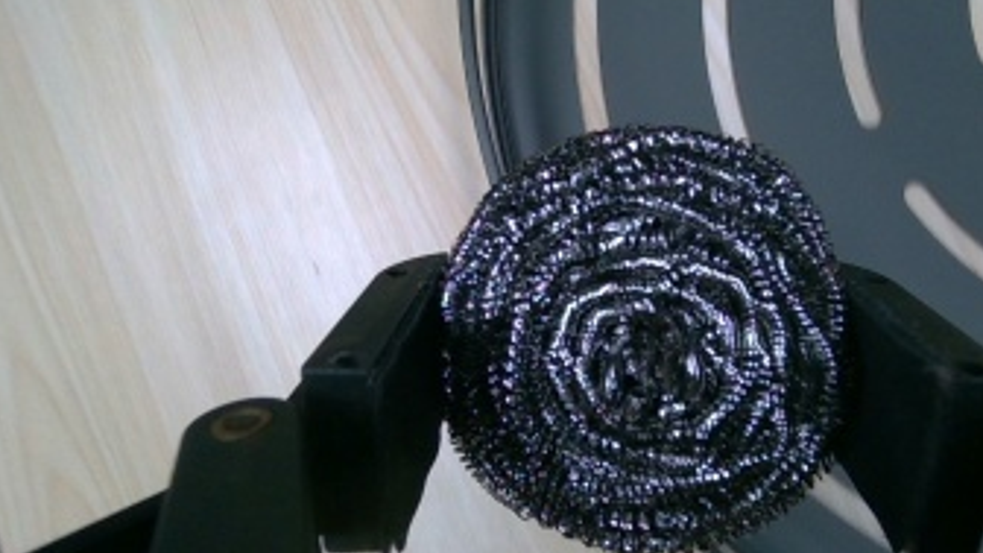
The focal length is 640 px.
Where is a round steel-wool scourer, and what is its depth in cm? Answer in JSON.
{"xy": [645, 296], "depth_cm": 6.7}
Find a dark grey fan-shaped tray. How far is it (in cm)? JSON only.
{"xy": [975, 133], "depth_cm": 18.6}
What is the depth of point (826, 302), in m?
0.072
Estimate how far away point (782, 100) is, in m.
0.191
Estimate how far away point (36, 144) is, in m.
0.209
